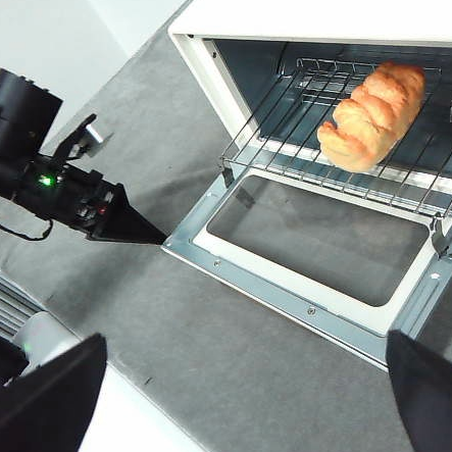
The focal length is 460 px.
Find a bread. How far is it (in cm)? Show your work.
Pixel: (372, 119)
Edge pixels: (331, 160), (422, 70)
Size in the image = sqrt((422 - 331)**2 + (160 - 70)**2) = 128 px
True size ~ 11.0 cm
Distance from the camera = focal length * true size / size in the image = 460 * 11.0 / 128 = 39.5 cm
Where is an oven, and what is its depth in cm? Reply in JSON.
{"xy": [354, 255], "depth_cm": 45.5}
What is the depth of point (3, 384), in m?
0.536
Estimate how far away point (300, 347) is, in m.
0.424
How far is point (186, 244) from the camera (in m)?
0.533
